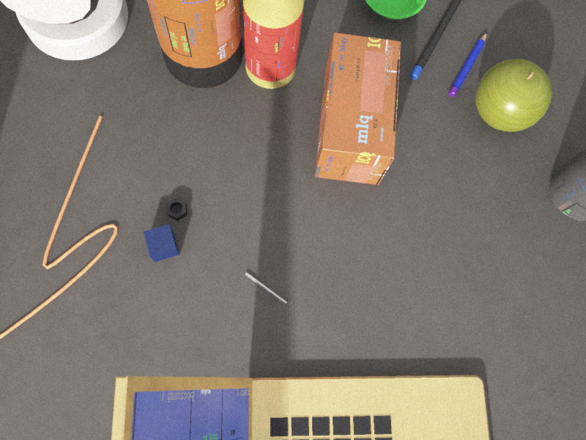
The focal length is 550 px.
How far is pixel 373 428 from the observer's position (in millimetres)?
503

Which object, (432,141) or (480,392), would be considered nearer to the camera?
(480,392)

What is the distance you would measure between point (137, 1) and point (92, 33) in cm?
8.4

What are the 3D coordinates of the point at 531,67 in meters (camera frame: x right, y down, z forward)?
(0.243, -0.155, 0.558)

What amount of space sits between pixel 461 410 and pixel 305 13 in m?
0.461

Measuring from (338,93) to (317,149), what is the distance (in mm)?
75

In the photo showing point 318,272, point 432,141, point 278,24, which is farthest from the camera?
point 432,141

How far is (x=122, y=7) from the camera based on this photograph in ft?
1.956

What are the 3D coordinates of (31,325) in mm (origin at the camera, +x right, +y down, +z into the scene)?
(-249, 101, 521)

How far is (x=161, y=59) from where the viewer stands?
0.611 m

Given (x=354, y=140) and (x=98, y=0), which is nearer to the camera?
(x=354, y=140)

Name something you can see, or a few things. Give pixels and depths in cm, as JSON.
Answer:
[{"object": "pen", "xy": [467, 66], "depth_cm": 62.4}, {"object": "box", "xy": [359, 109], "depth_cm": 52.7}]

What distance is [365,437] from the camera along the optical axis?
500 millimetres

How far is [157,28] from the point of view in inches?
20.88

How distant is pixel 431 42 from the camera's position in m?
0.629

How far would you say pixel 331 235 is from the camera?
1.854 feet

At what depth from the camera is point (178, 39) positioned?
0.523 meters

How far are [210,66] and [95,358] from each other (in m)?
0.310
